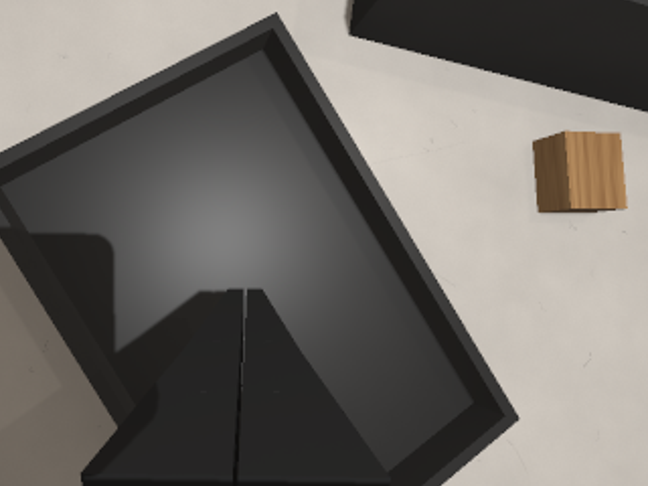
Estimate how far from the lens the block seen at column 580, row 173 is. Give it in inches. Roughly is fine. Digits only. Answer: 9
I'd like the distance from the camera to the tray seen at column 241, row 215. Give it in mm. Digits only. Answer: 198
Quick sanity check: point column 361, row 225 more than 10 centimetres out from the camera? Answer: Yes.
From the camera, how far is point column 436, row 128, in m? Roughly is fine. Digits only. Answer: 0.24
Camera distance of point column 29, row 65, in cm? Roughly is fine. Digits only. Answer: 17
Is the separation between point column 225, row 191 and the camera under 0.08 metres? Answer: No.
